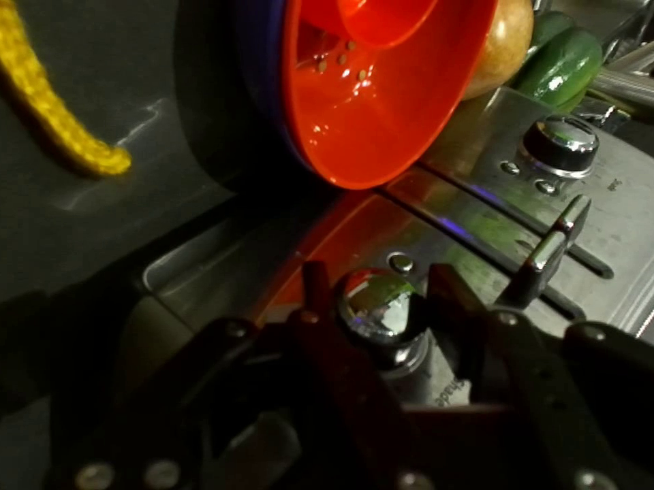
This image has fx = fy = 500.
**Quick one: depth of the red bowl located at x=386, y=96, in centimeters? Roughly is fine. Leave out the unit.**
24

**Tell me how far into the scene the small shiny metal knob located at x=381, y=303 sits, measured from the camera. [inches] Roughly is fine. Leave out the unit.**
6

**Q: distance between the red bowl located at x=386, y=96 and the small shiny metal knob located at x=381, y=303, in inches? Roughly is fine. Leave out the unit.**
5

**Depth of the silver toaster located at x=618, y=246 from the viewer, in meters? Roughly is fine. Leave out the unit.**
0.23

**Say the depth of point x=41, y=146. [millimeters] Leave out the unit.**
148

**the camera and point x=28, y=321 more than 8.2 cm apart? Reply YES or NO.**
YES.

